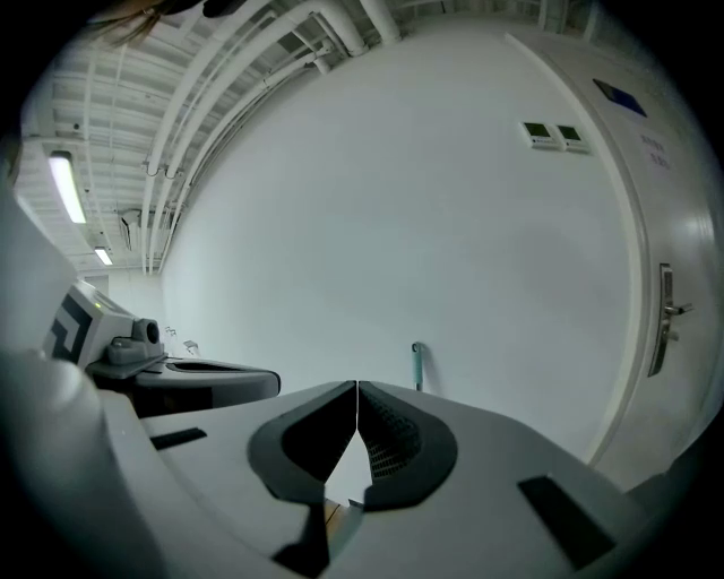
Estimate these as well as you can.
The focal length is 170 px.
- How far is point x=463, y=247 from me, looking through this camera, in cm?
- roughly 34.5 cm
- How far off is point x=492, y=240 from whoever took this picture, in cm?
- roughly 31.6 cm
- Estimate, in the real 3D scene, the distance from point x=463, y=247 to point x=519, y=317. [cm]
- roughly 20.5 cm
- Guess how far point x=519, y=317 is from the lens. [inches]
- roughly 11.7 in
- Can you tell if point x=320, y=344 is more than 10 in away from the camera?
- yes
